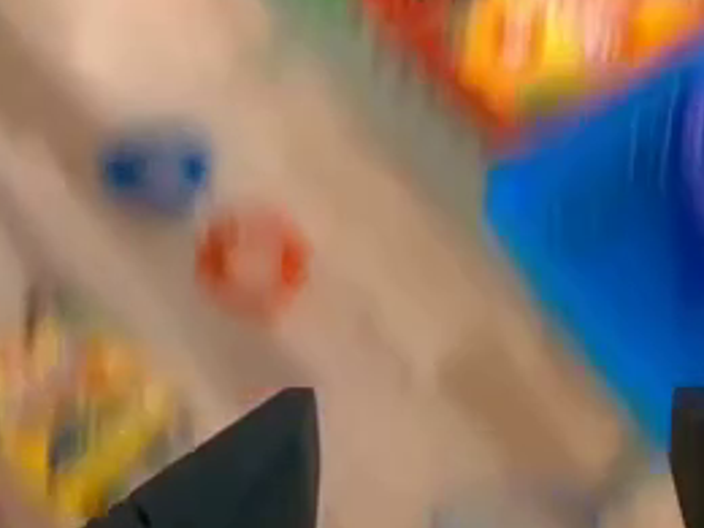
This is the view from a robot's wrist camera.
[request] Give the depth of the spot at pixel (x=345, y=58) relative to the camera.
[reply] Roughly 49.0 centimetres.
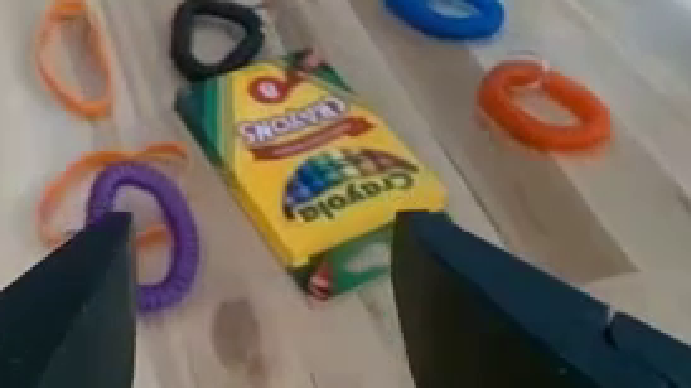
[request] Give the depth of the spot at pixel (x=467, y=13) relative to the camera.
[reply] Roughly 42.4 centimetres.
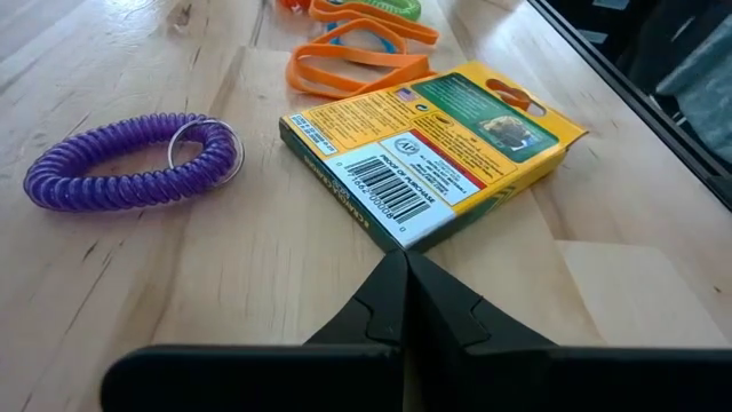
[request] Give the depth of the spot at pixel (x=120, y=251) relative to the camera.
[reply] Roughly 9.0 centimetres.
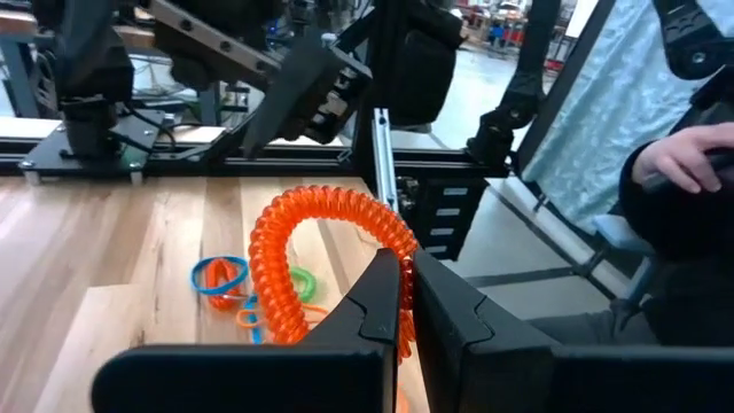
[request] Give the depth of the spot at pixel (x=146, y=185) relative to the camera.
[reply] Roughly 47.2 centimetres.
